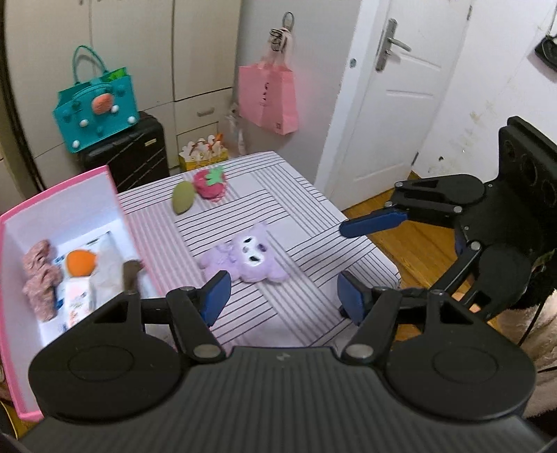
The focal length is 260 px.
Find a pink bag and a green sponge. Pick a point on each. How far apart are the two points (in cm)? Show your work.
Pink bag: pixel (268, 98), depth ≈ 96.1 cm
Green sponge: pixel (183, 200), depth ≈ 39.5 cm
Offset in the image plane ≈ 45.6 cm
Depth offset = 96.1 - 39.5 = 56.6 cm
Distance = √(offset in the image plane² + depth offset²) = √(45.6² + 56.6²) = 72.7 cm
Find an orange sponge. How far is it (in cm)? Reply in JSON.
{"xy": [81, 262], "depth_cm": 25.8}
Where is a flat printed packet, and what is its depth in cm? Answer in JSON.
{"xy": [78, 300], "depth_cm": 23.5}
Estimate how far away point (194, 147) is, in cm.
126.8
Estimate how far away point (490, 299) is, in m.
0.106
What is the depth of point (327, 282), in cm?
35.7
